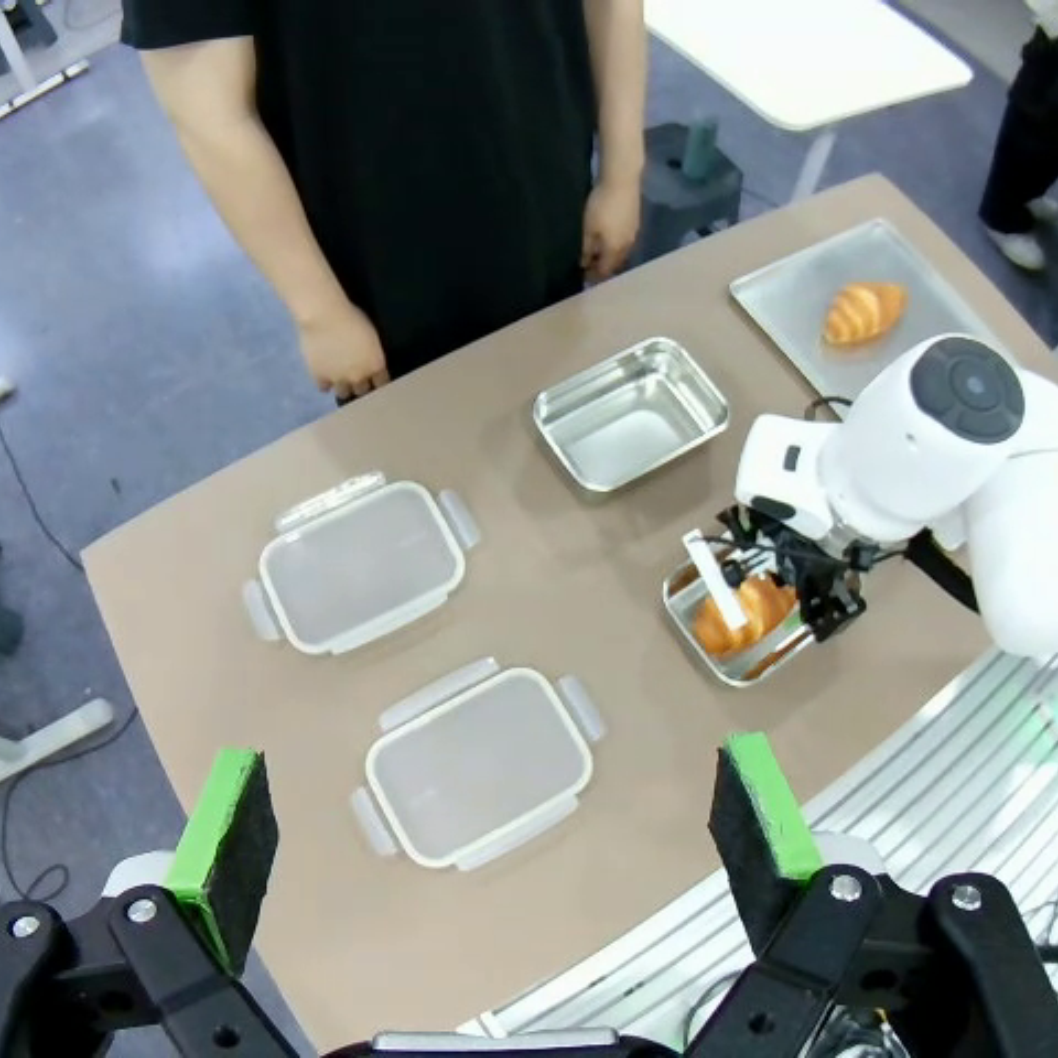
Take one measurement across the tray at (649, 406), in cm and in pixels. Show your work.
Physical size ≈ 12.2 cm
Opposite edges: (605, 363), (658, 466)
Apparent size = √((658 - 605)² + (466 - 363)²) = 116 px
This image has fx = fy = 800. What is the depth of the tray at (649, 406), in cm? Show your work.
Distance from the camera = focal length · physical size / apparent size = 800 · 12.2 / 116 = 84.1 cm
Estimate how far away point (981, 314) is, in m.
0.919
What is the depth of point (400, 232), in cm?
77.3
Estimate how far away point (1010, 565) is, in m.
0.425
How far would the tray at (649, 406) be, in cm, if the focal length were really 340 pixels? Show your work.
Distance from the camera = focal length · physical size / apparent size = 340 · 12.2 / 116 = 35.8 cm
